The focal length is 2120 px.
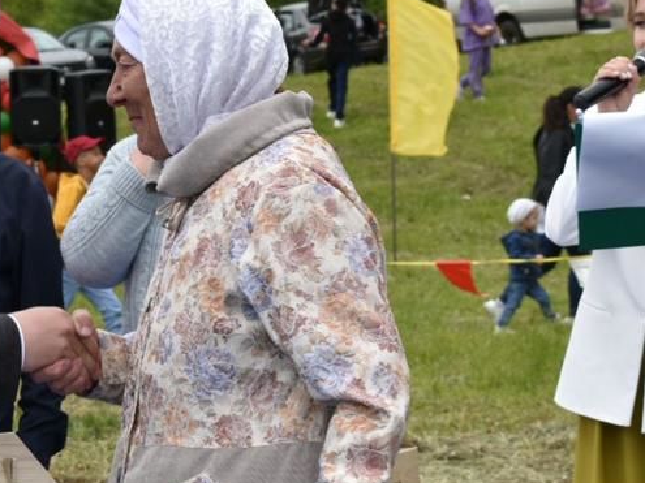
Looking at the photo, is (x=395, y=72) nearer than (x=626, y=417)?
No

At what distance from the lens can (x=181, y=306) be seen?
3.20 metres

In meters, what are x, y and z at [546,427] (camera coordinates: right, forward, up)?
(1.15, 10.96, -0.96)

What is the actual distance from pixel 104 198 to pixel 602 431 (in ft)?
4.24

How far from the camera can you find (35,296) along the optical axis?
17.3ft

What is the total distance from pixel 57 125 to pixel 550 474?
7.46 meters

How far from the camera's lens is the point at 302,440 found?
314 centimetres

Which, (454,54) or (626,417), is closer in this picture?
(626,417)

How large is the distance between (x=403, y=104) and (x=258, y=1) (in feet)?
44.6

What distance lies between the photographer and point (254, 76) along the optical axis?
10.6 ft

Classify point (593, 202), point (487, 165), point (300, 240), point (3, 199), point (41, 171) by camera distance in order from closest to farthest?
point (300, 240)
point (593, 202)
point (3, 199)
point (41, 171)
point (487, 165)

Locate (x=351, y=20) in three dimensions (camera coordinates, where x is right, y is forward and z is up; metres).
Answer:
(0.33, 24.56, 2.55)

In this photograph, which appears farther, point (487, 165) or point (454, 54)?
point (487, 165)

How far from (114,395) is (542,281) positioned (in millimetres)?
13870

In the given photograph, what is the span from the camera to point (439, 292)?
16.8m

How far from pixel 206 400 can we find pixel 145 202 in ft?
6.28

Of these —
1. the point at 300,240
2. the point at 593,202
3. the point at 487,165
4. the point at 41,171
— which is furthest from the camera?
the point at 487,165

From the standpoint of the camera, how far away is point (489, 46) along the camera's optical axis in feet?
86.6

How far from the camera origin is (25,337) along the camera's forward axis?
3.39 m

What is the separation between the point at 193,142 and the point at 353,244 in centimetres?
31

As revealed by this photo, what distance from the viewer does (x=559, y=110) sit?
13659 mm

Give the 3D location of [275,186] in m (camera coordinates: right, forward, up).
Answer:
(-0.07, 3.13, 0.08)

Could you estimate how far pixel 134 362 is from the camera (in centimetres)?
338
